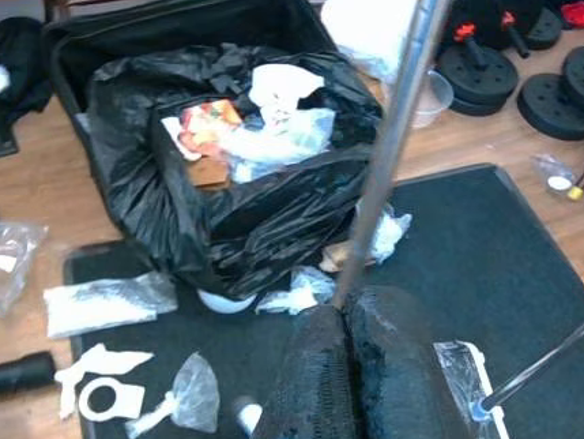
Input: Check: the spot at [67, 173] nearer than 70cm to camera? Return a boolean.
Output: false
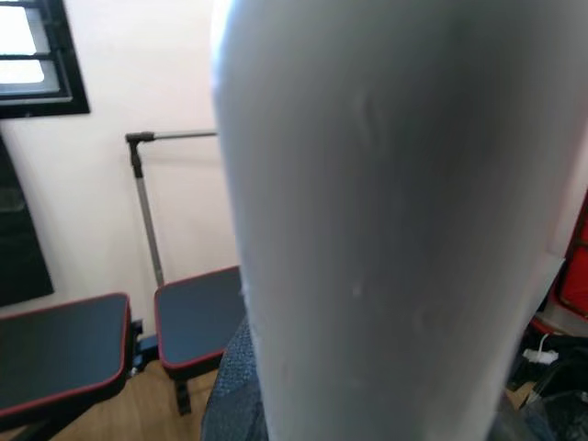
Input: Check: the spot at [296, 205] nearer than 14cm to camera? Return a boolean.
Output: true
